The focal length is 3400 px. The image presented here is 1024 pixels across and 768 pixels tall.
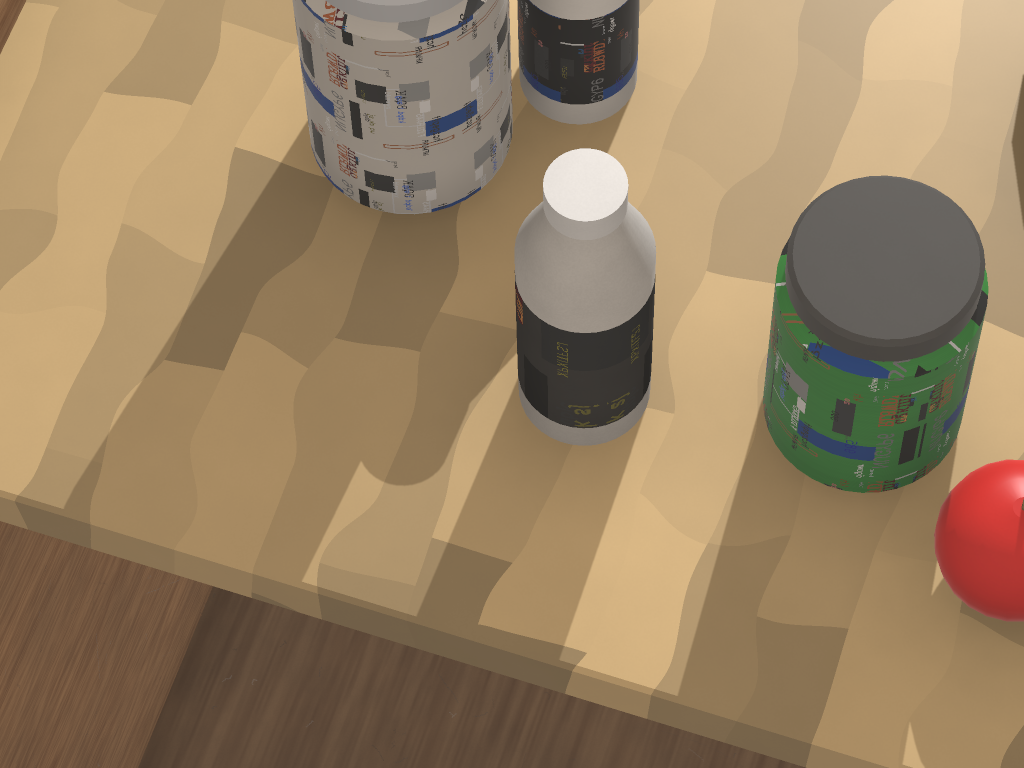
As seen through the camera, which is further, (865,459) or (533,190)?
(533,190)

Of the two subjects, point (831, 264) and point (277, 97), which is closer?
point (831, 264)

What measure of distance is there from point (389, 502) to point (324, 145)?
0.484ft

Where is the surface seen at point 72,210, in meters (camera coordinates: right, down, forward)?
(-0.177, -0.070, 1.370)

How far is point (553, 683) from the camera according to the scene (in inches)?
50.83

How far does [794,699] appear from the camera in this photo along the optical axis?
49.82 inches

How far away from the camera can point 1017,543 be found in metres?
1.235

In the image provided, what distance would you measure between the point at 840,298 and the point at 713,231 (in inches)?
6.25

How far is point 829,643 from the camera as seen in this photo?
4.186ft

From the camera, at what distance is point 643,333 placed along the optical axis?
1.260 meters

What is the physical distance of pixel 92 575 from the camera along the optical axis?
1.767m

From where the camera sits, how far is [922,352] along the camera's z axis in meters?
1.210

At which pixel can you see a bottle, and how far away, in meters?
(584, 303), 1.220 meters

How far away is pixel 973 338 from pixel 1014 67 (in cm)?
20.8

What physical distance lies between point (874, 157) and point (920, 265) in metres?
0.168

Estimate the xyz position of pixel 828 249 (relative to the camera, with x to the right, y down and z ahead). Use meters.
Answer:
(0.114, -0.048, 1.218)

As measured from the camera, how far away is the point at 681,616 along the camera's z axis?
4.206 ft

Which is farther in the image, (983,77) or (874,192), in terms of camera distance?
(983,77)
